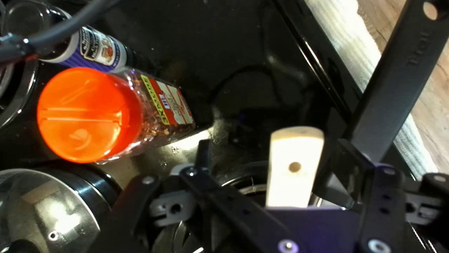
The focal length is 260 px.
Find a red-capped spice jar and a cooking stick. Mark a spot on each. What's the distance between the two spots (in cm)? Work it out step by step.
Red-capped spice jar: at (87, 116), depth ≈ 14.9 cm
Cooking stick: at (294, 175), depth ≈ 14.2 cm
Offset across the image ≈ 12.2 cm
Depth offset = 14.9 − 14.2 = 0.7 cm
Distance = √(offset across the image² + depth offset²) = √(12.2² + 0.7²) = 12.2 cm
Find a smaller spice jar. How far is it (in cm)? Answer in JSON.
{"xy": [94, 49], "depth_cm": 24.2}
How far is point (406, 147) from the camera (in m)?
0.326
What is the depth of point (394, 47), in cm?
16.7
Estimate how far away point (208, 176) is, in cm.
11.7
